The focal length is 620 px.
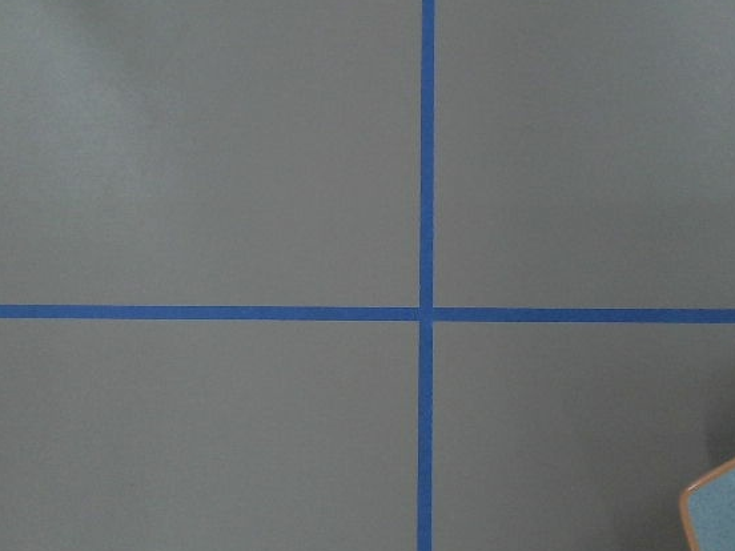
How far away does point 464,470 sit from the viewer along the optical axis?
16.89 inches

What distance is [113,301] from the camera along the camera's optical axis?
46.7cm

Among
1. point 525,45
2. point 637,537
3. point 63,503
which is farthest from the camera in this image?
point 525,45

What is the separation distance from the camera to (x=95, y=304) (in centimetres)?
46.7

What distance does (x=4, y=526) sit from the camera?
0.444 meters

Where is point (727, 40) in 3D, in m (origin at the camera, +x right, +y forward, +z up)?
(0.275, 0.468, 0.180)

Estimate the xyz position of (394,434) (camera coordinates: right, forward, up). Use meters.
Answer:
(0.019, 0.436, -0.113)

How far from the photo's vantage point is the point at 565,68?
473 mm

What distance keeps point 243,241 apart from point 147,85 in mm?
151

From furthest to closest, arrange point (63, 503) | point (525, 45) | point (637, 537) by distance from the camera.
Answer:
1. point (525, 45)
2. point (63, 503)
3. point (637, 537)

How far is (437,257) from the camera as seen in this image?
17.94 inches

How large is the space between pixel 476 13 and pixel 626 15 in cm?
11.6

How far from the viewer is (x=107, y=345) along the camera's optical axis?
1.513 feet

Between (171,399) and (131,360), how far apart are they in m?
0.043

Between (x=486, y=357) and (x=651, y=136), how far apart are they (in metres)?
0.207

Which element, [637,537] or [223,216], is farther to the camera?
[223,216]

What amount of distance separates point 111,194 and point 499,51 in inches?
12.60

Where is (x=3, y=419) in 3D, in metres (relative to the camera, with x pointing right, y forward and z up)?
(-0.268, 0.457, -0.106)

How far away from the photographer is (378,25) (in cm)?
49.0

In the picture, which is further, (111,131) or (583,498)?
(111,131)

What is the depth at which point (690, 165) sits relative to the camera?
17.87 inches

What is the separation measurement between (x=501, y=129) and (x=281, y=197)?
0.572ft
